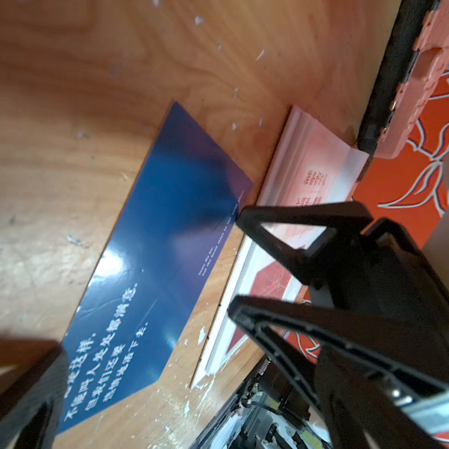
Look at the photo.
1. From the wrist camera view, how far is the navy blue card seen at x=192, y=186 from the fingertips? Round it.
roughly 0.07 metres
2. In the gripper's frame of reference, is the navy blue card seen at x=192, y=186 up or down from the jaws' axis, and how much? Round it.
up by 0.05 metres
